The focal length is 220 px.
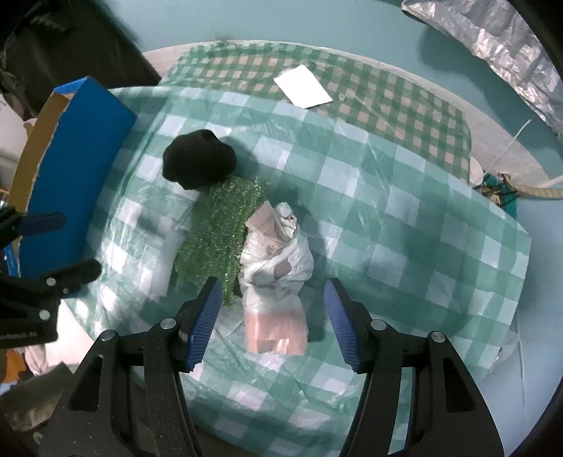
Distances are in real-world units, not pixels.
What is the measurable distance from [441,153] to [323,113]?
0.383m

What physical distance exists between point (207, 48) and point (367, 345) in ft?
3.277

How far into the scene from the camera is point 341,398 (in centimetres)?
15.8

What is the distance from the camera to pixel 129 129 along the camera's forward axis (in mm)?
243

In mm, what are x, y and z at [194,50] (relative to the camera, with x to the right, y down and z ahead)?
(-328, -747, 640)

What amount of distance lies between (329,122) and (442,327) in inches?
9.55

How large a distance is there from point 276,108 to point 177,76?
0.765 metres

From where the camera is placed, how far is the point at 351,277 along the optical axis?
6.98 inches

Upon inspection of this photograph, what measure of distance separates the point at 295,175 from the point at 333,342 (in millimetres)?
158

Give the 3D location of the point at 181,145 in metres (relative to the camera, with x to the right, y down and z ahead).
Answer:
(-0.081, -0.073, 0.171)

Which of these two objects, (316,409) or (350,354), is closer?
(350,354)

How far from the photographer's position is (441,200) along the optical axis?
0.560ft

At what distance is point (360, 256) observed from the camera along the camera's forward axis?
7.03 inches

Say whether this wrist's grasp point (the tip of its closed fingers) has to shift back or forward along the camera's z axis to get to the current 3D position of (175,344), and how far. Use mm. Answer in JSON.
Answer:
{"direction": "back", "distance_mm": 61}

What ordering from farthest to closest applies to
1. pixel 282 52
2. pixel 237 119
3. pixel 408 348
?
pixel 282 52 > pixel 237 119 > pixel 408 348

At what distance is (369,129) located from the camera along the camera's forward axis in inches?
20.95

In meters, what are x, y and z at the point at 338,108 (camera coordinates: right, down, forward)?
(0.194, -0.350, 0.547)

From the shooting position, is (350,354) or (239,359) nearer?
(350,354)

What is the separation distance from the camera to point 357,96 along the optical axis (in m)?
0.540

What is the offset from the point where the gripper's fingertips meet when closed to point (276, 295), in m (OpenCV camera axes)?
(0.002, 0.011, 0.017)

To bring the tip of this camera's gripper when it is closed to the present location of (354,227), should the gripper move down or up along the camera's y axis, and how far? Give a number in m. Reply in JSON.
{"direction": "up", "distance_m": 0.037}

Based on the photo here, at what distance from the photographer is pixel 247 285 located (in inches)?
5.93

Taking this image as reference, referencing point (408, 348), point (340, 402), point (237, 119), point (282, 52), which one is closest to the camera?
point (408, 348)

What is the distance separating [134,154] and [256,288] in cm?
23.6

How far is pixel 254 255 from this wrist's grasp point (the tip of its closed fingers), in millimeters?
29

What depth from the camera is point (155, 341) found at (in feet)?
0.211

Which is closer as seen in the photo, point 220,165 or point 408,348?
point 408,348
